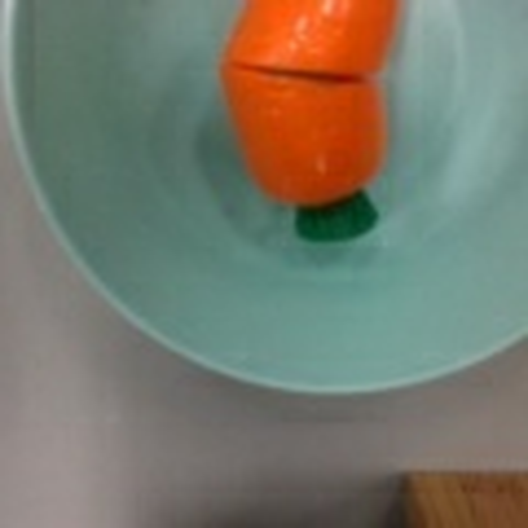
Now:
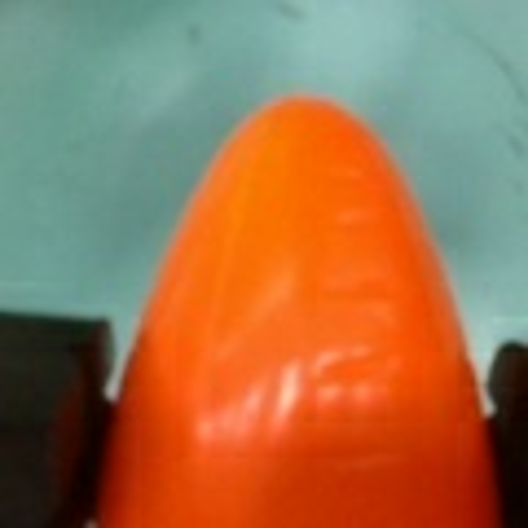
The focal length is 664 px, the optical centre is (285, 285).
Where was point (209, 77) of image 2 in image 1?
out of view
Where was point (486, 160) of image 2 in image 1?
out of view
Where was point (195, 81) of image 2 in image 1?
out of view
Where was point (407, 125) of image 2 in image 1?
out of view
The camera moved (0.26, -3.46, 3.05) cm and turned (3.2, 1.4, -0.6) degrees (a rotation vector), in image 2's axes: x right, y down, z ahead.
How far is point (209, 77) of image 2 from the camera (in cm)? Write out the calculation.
Match in image 1: out of view, so can't triangulate
Depth by eye ≈ 12.8 cm
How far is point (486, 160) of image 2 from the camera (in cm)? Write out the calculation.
Match in image 1: out of view, so can't triangulate
Depth by eye ≈ 13.4 cm
